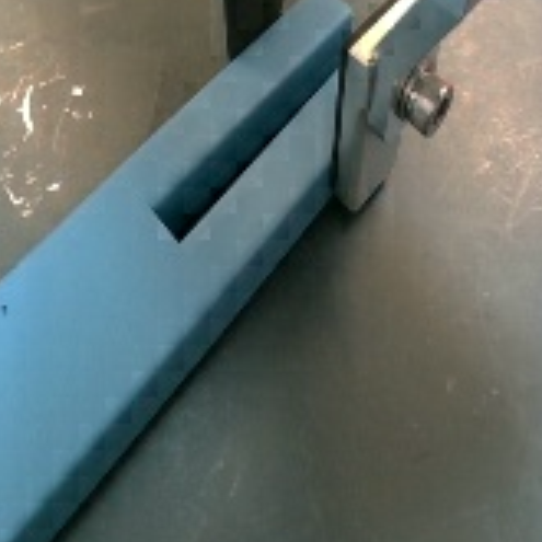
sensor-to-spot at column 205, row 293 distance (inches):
4.5
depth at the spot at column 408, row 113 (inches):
4.4
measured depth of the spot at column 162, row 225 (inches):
4.7
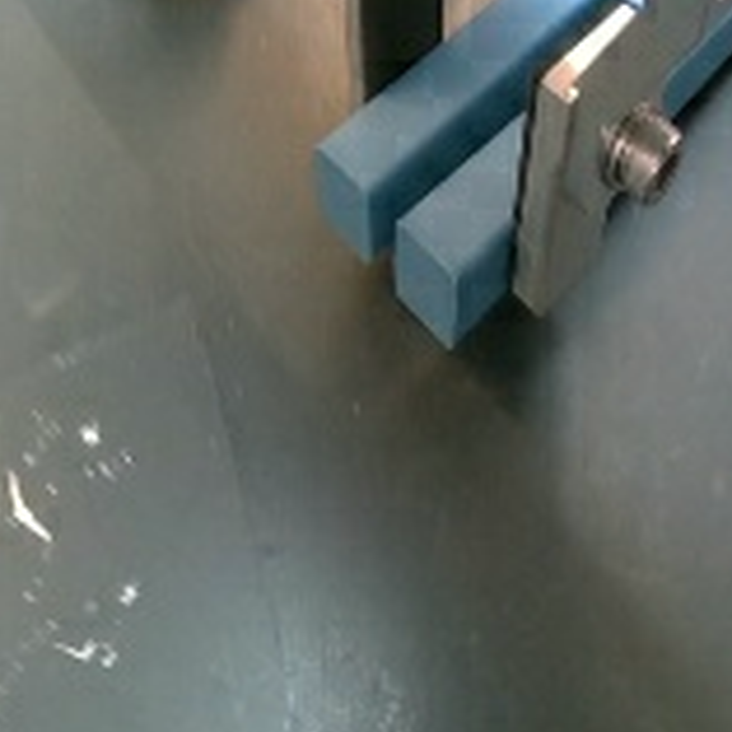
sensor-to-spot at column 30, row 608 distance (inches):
5.5
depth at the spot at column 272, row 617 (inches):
5.4
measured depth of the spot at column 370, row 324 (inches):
6.2
